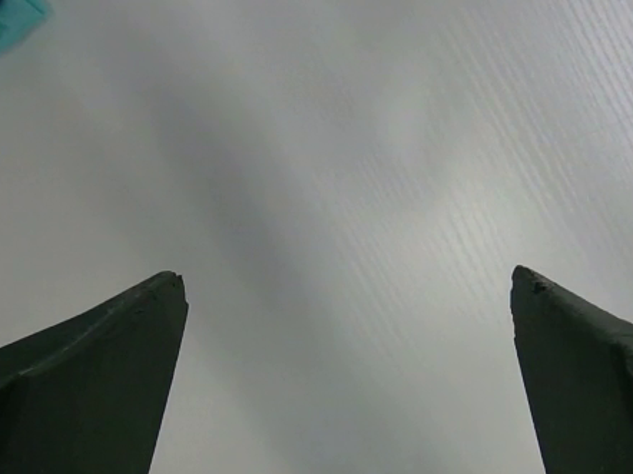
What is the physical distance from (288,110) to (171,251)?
9.2 cm

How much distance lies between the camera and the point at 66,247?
0.29 meters

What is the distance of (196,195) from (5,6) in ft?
0.37

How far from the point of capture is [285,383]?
302mm

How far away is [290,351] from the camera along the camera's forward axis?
296 mm

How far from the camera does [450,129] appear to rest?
0.26 metres

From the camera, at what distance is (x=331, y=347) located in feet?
0.96

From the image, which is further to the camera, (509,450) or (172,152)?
(509,450)

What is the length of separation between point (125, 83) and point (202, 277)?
0.330ft

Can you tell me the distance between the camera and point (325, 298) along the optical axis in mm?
286

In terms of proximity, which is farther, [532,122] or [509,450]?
[509,450]

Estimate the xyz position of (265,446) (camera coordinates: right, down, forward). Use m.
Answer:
(-0.028, 0.115, 0.315)

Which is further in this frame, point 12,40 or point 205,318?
point 205,318

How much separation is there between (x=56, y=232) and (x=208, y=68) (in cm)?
11.4

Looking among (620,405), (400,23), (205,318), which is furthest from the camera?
(205,318)

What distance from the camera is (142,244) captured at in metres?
0.28

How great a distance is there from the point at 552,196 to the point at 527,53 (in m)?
0.07

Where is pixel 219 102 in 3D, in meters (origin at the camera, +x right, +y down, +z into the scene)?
(-0.045, -0.063, 0.261)

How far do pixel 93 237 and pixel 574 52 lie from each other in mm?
247

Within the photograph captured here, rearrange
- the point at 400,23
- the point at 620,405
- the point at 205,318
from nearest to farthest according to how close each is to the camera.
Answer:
the point at 620,405 → the point at 400,23 → the point at 205,318

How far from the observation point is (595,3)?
23.7 cm

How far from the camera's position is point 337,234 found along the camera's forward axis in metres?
0.28

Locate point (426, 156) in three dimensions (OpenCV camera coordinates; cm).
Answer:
(5.2, -3.8, 26.2)
